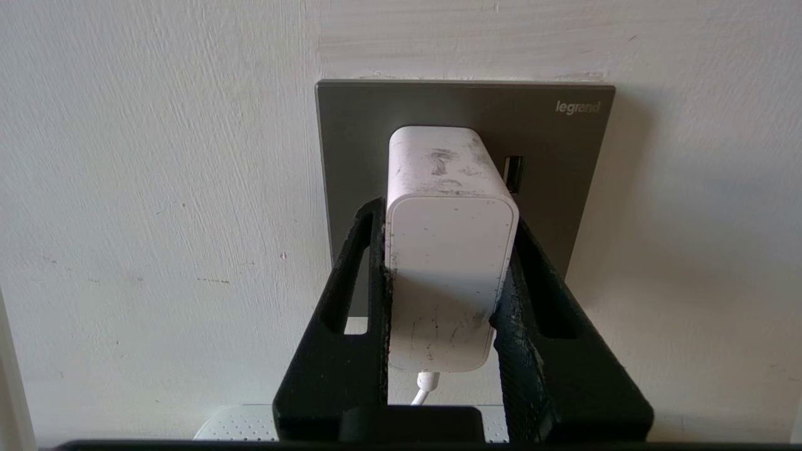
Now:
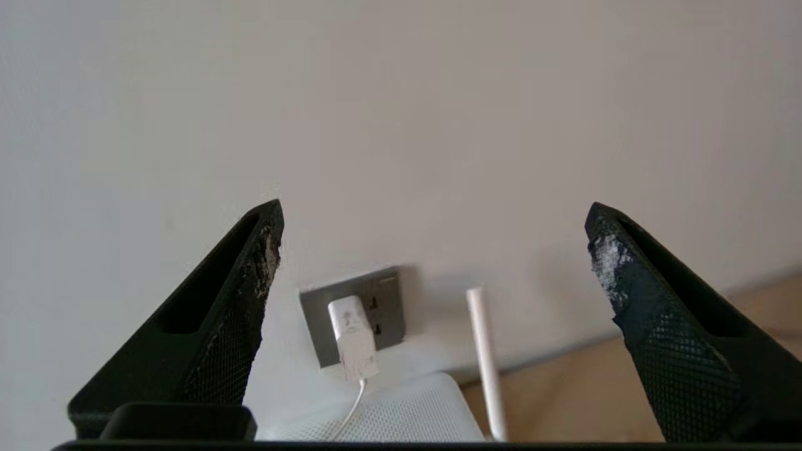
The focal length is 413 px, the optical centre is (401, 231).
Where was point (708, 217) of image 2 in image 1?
out of view
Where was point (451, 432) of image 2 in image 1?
out of view
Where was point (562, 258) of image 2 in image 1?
out of view
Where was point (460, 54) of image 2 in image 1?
out of view
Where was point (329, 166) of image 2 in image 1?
out of view
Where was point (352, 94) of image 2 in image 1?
out of view
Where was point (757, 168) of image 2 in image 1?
out of view
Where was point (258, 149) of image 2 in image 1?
out of view
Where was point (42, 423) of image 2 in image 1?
out of view
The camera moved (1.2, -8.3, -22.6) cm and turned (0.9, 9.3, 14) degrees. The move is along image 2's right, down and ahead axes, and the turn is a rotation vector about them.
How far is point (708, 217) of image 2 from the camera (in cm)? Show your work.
In image 1: out of view, so can't triangulate
Estimated depth ≈ 45.7 cm
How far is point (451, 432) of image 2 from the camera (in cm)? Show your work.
In image 1: out of view, so can't triangulate
Estimated depth ≈ 37.9 cm
